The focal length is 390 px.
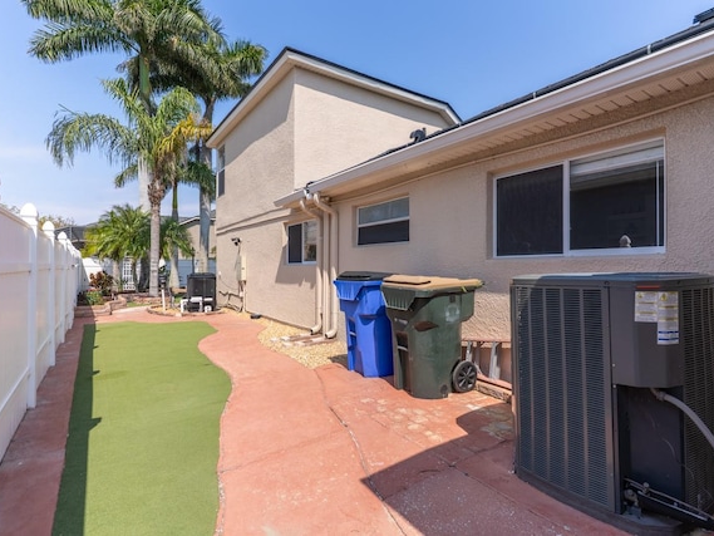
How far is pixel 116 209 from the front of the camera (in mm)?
17897

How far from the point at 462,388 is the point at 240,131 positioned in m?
11.4

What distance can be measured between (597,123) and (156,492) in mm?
4893

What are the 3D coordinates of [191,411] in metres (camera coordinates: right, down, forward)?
(-1.87, 1.62, 4.43)

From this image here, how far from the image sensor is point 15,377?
3.89 m

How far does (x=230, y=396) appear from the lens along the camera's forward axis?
16.0 ft

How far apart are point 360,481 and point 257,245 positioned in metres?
9.78

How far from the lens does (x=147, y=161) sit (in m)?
15.0

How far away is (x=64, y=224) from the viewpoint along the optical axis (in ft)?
121

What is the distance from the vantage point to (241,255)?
41.6ft

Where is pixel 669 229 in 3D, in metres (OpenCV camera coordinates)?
(2.71, -0.34, 3.27)

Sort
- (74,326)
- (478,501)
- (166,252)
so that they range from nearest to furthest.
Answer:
(478,501)
(74,326)
(166,252)

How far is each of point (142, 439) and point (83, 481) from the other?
0.73 m

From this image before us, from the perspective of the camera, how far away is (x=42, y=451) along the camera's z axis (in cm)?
345

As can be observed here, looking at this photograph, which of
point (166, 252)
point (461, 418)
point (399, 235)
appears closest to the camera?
point (461, 418)

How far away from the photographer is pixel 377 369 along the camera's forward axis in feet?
17.7

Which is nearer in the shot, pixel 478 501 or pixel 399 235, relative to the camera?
pixel 478 501

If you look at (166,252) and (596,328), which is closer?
(596,328)

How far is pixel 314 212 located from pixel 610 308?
22.3 ft

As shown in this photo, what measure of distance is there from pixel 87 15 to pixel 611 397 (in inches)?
819

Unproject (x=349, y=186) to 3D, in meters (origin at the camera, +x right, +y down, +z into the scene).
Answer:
(-0.13, -1.50, 7.09)

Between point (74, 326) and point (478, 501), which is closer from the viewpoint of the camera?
point (478, 501)

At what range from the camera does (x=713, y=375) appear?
228 cm
